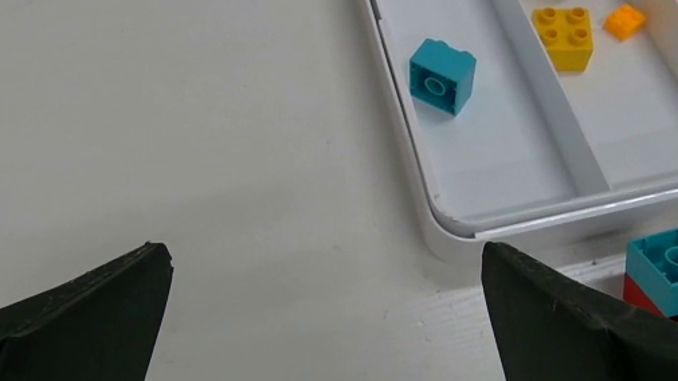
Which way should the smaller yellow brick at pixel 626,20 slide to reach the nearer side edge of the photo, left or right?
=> Right
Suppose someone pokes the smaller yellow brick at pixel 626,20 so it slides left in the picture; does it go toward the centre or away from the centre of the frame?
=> Toward the centre
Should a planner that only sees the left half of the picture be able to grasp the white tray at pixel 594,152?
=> No
